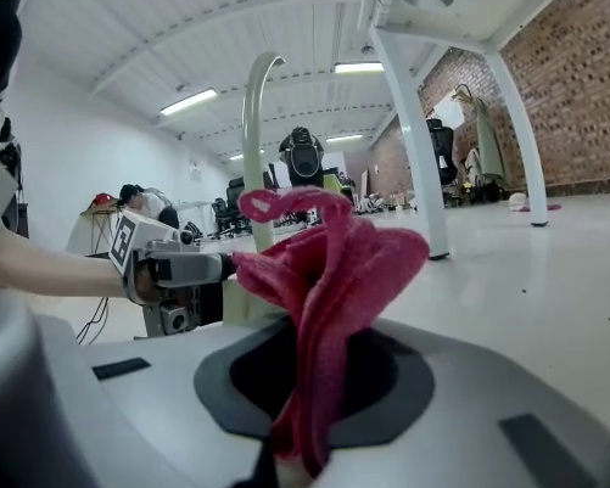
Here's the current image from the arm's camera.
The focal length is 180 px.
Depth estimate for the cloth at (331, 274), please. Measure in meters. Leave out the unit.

0.082

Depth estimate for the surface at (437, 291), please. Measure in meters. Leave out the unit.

0.255

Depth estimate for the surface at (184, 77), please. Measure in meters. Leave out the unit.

2.080

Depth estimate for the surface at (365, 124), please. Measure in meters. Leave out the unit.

4.855

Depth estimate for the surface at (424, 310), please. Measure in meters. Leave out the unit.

0.220

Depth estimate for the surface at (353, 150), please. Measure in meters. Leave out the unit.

5.519

